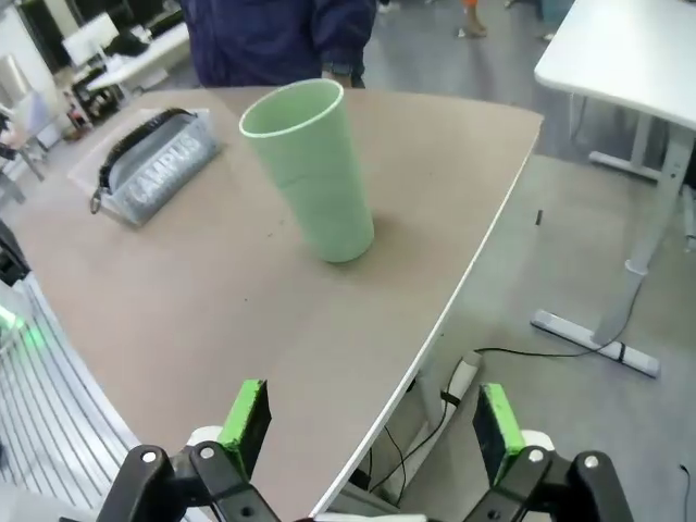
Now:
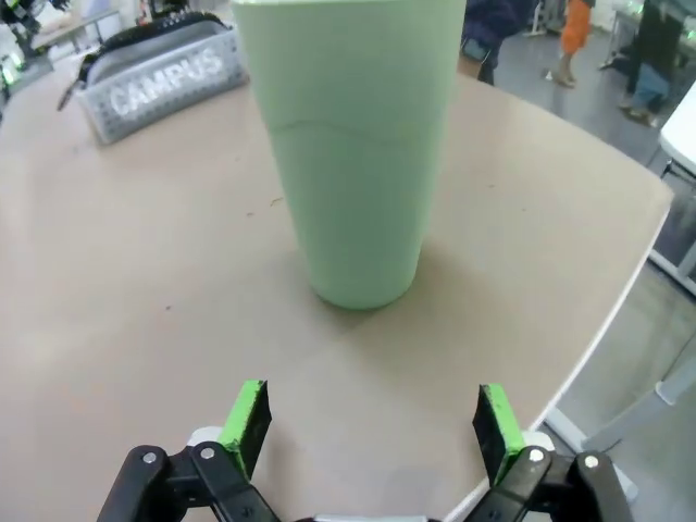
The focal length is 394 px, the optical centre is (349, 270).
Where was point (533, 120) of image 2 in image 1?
[427, 106]
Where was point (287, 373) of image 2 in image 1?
[323, 304]
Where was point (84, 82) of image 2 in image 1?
[107, 187]
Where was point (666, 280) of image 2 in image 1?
[623, 175]
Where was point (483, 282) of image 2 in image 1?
[413, 223]
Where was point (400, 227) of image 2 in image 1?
[352, 208]
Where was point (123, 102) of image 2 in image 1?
[141, 193]
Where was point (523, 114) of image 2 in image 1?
[420, 104]
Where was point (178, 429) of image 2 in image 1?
[276, 354]
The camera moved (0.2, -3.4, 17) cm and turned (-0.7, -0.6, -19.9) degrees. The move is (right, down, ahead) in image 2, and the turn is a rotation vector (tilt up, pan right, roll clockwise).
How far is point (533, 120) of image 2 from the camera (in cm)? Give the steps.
Same point in image 1: (427, 106)
Lens distortion: too large to triangulate
Estimated depth ≈ 36.4 cm
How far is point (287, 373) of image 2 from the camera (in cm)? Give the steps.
Same point in image 1: (323, 304)
Lens distortion: small
With the camera's turn undone = (323, 304) rotated by (0.7, 0.6, 19.9) degrees = (318, 289)
Shift in y = 289 - 373 = -84 px
Pixels from centre = 289 - 270 = 19 px
Depth = (focal length · move down - pixels from centre · move ahead) / shift = (394 · (-3.4) - 19 · 17) / (-84) = (-1339.6 - 323) / (-84) = -1662.6 / (-84) = 19.8 cm
